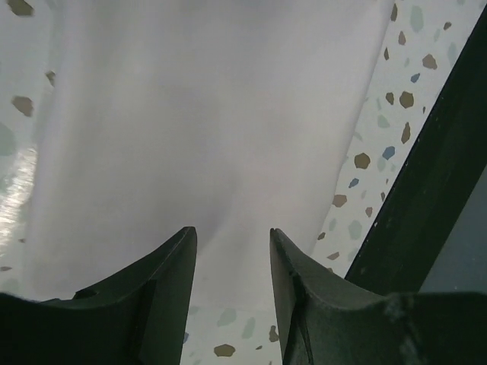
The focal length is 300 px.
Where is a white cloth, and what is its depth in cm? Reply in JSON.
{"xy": [205, 114], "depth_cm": 19.8}
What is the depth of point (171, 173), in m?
0.198
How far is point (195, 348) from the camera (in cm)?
23.9
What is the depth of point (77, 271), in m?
0.189
